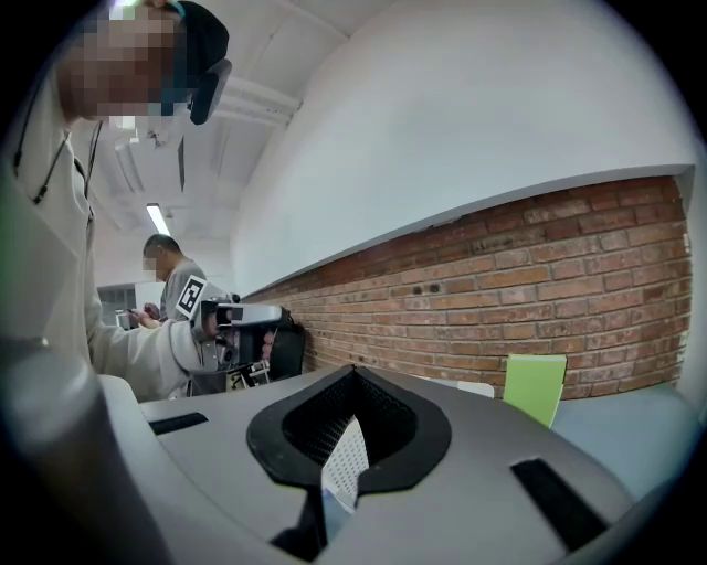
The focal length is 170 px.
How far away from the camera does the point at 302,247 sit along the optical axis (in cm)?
98.0

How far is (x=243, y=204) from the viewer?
2.246 meters

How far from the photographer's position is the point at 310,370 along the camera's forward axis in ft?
4.516

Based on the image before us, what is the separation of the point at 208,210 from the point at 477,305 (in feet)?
12.733

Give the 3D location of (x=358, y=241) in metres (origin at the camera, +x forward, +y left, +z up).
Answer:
(0.662, -0.016, 0.174)

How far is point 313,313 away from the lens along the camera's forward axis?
1.237 meters

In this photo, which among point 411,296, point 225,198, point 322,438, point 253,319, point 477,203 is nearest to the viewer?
point 322,438

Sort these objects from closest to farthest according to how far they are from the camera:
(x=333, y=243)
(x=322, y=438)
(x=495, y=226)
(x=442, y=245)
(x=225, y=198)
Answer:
(x=322, y=438) → (x=495, y=226) → (x=442, y=245) → (x=333, y=243) → (x=225, y=198)

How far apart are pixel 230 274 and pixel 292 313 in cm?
311.4

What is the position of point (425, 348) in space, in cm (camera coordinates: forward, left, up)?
(63.9, -29.5, -26.6)

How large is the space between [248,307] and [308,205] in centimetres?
84.5

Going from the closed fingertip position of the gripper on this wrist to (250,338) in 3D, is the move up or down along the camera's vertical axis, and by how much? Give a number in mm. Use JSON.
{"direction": "down", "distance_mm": 36}

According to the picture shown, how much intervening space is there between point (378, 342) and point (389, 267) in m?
0.382

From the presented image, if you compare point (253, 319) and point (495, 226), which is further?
point (495, 226)

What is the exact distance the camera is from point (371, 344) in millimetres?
851

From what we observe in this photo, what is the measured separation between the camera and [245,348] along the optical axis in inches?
9.41

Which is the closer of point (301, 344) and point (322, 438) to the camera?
point (322, 438)

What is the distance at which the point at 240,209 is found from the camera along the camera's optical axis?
247.5cm

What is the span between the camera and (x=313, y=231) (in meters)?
0.882

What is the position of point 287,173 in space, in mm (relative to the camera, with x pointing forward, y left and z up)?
(1079, 503, 833)

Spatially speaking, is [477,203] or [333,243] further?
[333,243]

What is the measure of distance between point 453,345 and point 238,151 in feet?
8.997

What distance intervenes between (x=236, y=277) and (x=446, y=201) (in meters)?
3.647

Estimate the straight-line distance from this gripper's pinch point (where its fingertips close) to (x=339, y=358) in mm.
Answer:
1055

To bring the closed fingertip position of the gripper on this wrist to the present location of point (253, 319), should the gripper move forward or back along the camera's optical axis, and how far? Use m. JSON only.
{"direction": "forward", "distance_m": 0.109}

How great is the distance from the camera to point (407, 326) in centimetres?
69.7

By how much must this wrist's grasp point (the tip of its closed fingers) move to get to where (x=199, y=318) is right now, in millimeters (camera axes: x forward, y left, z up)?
(82, 217, 3)
